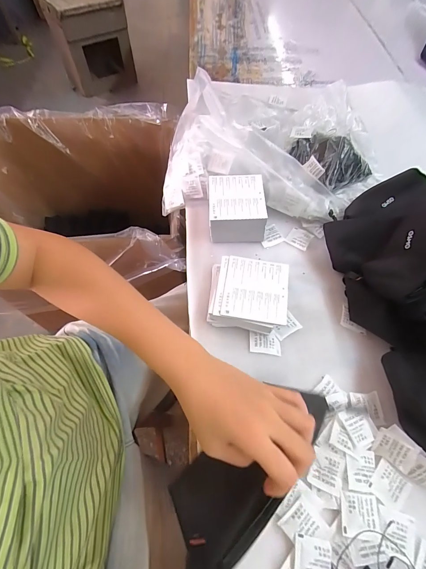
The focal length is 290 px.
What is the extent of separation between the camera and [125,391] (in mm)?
450

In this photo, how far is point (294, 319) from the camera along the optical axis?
1.411ft

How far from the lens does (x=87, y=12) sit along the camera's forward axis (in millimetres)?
1714

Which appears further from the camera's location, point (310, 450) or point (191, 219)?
point (191, 219)

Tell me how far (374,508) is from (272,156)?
1.651ft

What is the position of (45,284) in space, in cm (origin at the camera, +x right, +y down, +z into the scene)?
(-17.1, 0.0, 30.0)

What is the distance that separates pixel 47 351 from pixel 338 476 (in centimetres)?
40.4

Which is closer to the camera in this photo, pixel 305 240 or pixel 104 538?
pixel 104 538

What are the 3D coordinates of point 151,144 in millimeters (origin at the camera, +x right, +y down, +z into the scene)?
(-211, -484, 997)

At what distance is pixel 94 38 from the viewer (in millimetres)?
1826

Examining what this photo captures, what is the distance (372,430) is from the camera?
354 mm

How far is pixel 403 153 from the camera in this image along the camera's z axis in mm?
612

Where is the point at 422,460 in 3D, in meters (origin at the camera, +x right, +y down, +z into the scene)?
(0.235, 0.196, 0.330)

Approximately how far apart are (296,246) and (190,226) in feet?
0.621

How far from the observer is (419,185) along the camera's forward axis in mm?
489

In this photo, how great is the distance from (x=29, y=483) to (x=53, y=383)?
12.2cm

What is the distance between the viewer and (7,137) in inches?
37.02

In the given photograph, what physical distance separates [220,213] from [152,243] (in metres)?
0.286

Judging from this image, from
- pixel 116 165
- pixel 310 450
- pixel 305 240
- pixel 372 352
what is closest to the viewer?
pixel 310 450

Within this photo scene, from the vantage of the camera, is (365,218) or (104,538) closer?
(104,538)

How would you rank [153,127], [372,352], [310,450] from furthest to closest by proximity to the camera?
[153,127] > [372,352] > [310,450]

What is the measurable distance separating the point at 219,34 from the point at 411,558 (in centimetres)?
127.4

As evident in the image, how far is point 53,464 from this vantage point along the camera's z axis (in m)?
0.293
